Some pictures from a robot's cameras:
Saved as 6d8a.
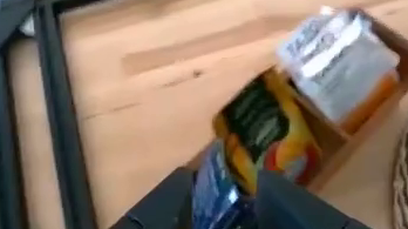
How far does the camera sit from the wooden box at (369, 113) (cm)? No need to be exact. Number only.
29

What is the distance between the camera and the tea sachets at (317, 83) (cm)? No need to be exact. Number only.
26

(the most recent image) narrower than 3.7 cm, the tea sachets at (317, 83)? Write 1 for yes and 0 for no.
0

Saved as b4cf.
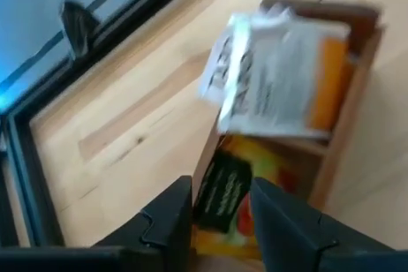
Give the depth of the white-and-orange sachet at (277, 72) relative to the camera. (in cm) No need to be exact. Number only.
15

